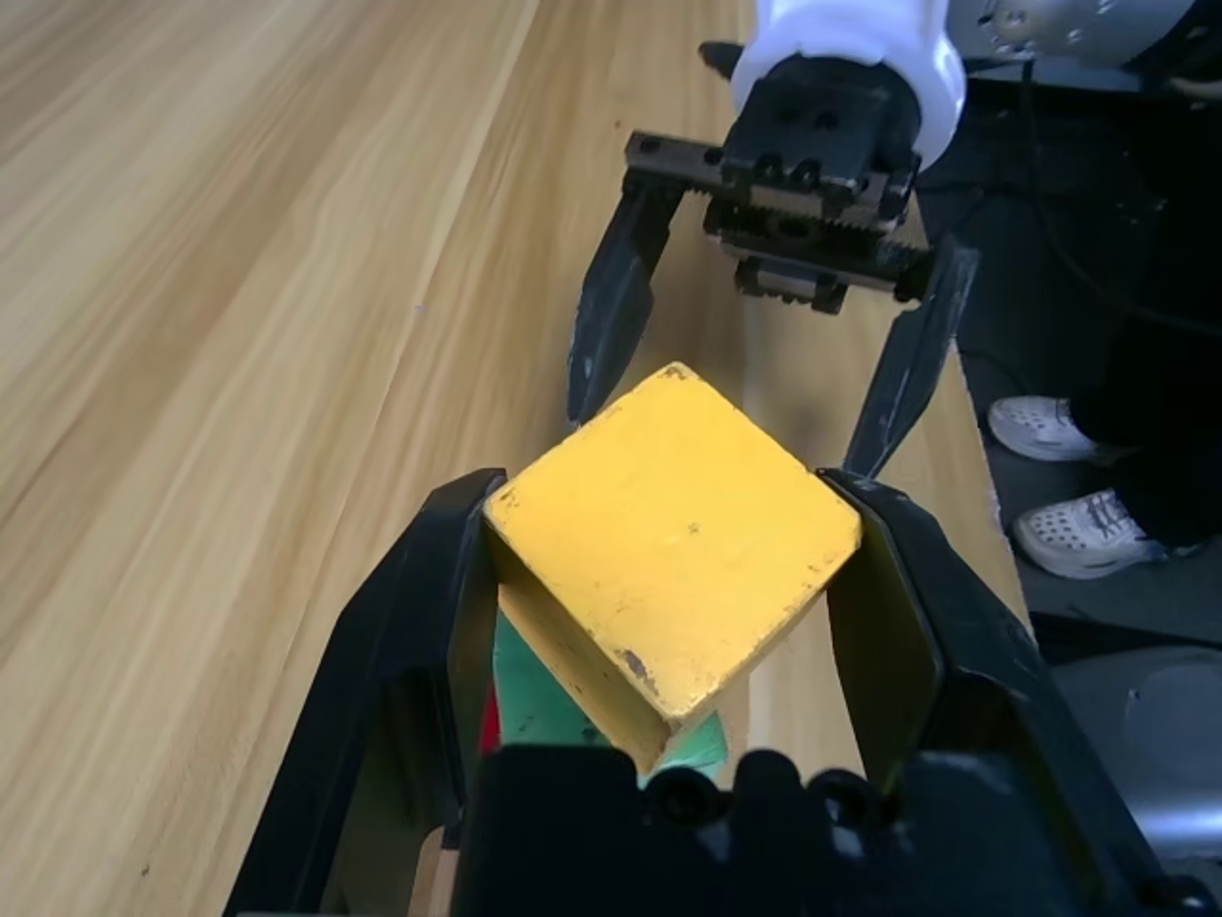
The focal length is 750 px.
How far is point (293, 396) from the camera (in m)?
0.289
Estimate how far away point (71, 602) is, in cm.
23.2
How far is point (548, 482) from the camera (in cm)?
9.6
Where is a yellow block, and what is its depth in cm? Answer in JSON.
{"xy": [669, 539], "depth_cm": 9.2}
